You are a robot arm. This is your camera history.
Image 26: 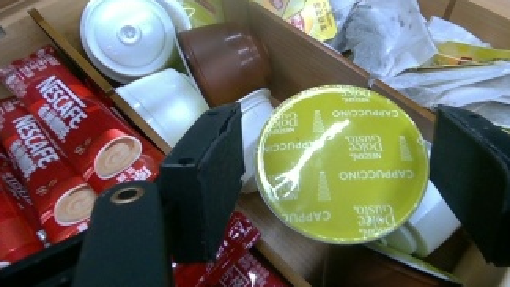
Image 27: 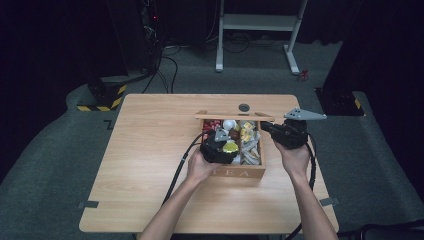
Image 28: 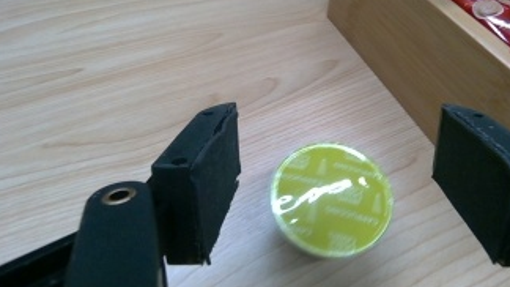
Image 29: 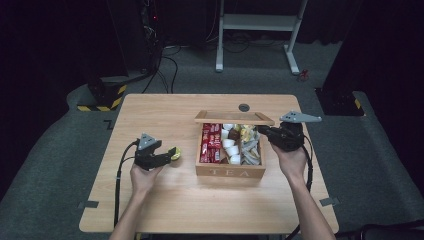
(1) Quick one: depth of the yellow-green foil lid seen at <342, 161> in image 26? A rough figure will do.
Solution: approximately 9 cm
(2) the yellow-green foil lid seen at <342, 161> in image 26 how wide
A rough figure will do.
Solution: approximately 5 cm
